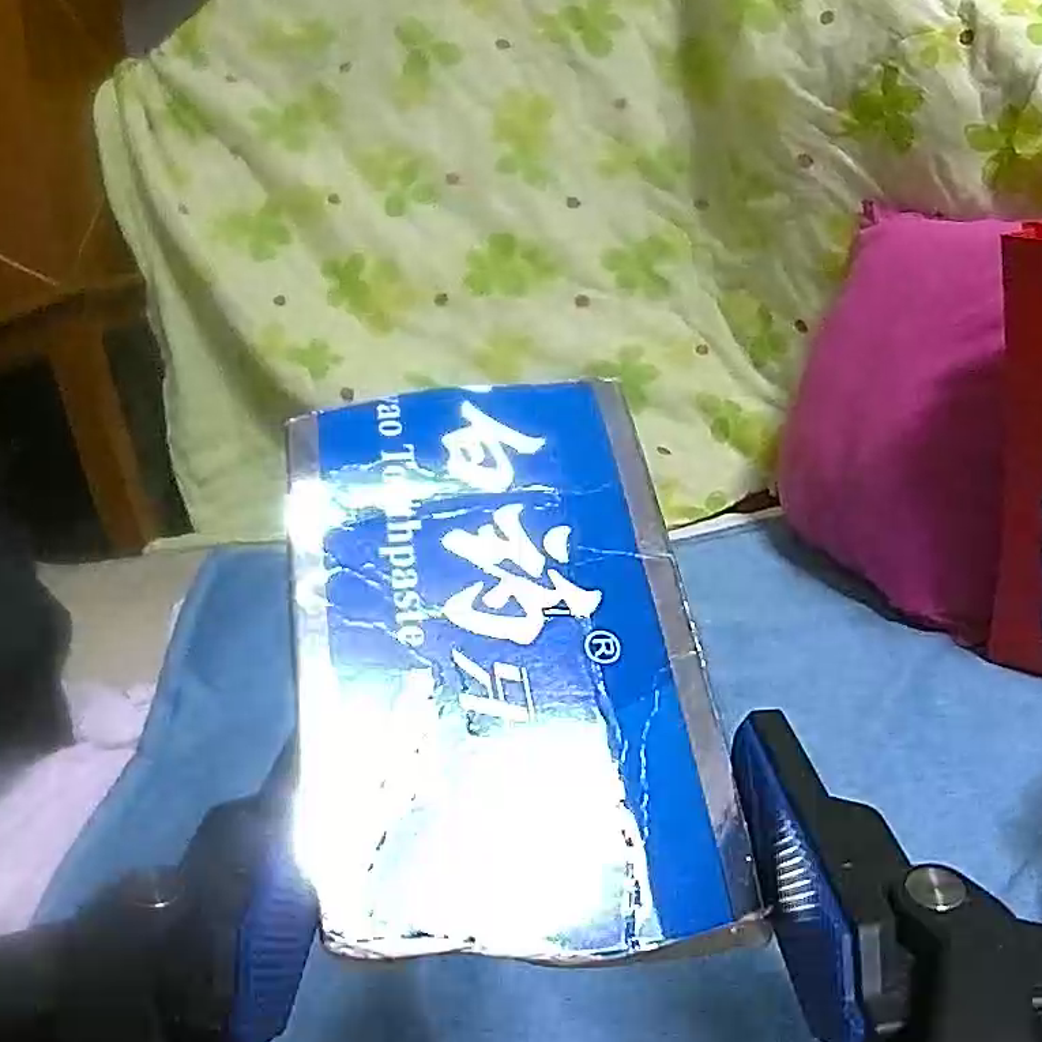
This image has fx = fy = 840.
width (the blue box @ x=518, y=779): 0.053 m
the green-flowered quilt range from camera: 1.094 m
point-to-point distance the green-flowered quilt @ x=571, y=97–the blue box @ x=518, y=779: 1.179 m
